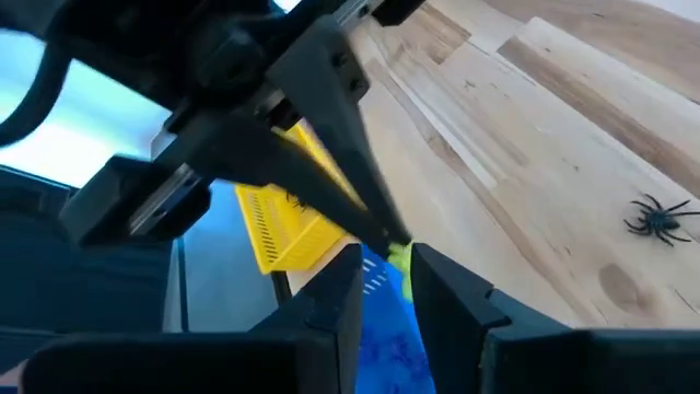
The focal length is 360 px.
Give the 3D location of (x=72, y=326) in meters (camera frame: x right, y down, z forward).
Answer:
(-1.445, 0.659, 1.789)

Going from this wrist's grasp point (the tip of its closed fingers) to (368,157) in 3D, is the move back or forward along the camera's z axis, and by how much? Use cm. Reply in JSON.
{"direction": "forward", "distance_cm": 2.0}

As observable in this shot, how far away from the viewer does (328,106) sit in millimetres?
124

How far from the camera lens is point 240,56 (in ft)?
0.403

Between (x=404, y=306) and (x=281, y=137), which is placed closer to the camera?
(x=281, y=137)

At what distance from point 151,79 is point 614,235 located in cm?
26.8

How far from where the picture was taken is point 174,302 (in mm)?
2205

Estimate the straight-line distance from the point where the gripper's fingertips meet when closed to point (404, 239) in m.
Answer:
0.018

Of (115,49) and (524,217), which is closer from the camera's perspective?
(115,49)

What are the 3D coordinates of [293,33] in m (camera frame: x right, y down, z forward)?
(-0.023, -0.061, 0.131)

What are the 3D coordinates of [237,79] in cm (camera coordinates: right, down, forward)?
(-4.3, -4.3, 12.9)

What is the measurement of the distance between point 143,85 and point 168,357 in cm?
12.1

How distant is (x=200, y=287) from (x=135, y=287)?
0.420 metres

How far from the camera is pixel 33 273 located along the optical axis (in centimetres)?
176.8

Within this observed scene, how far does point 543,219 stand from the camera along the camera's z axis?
257mm

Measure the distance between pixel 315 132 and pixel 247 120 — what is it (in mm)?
24

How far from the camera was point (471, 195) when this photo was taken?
0.298 metres

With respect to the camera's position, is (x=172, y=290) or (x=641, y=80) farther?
(x=172, y=290)

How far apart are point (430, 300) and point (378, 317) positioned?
23.6 centimetres

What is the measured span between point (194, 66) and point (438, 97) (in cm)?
28.0

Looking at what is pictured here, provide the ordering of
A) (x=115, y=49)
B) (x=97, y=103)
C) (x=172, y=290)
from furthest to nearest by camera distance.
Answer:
(x=97, y=103), (x=172, y=290), (x=115, y=49)

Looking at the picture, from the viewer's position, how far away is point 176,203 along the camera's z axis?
0.157 meters

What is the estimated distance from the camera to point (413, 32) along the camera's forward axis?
41.8cm

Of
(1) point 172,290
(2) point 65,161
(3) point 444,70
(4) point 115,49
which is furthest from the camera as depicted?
(2) point 65,161

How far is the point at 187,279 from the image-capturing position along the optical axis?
221.4 centimetres

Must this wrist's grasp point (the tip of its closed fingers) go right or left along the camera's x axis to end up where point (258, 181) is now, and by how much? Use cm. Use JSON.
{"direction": "left", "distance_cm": 4.6}

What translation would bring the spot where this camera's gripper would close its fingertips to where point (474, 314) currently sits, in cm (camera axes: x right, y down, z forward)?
(1.1, 0.3, -4.6)
